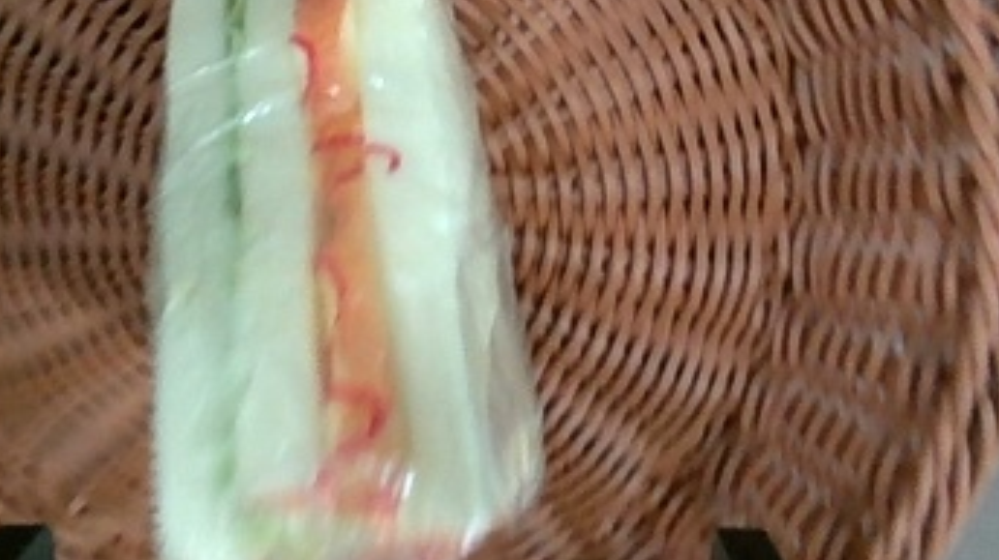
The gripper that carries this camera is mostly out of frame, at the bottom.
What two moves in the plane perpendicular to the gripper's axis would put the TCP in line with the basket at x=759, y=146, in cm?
7.8 right, then 4.5 up
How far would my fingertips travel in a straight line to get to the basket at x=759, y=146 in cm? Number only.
13.6
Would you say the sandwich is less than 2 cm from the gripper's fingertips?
No
